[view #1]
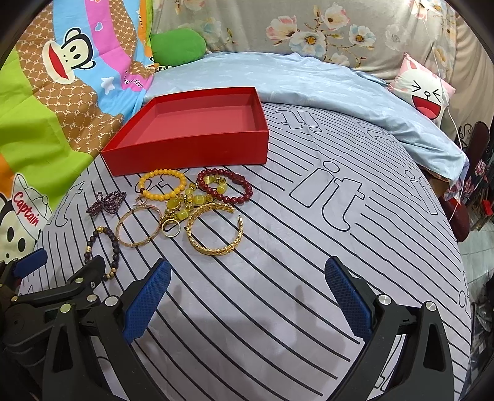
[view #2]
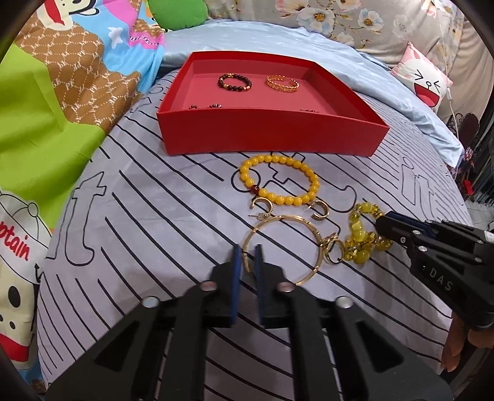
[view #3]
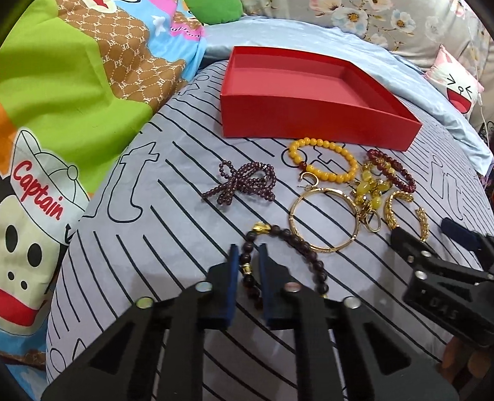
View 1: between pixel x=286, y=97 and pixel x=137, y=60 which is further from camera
pixel x=137, y=60
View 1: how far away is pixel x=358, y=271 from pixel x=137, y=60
About 0.937 m apart.
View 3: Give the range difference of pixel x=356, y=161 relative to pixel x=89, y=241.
Roughly 0.051 m farther from the camera.
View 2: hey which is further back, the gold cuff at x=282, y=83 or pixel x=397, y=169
It's the gold cuff at x=282, y=83.
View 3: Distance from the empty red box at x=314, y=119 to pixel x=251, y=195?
About 0.104 m.
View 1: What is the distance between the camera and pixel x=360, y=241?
Close to 0.180 m.
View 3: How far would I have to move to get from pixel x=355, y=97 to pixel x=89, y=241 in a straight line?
Straight line: 0.425 m.
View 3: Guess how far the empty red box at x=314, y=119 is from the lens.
I'd estimate 0.178 m.
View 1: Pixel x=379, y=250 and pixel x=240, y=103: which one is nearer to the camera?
Pixel x=379, y=250 is nearer the lens.
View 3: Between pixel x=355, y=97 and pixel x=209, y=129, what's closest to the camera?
Pixel x=209, y=129 is closer to the camera.
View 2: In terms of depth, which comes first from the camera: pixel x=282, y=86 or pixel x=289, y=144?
Pixel x=289, y=144 is nearer.
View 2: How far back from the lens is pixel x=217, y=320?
0.063 m.
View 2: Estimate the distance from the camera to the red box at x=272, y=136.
Maybe 0.169 m.
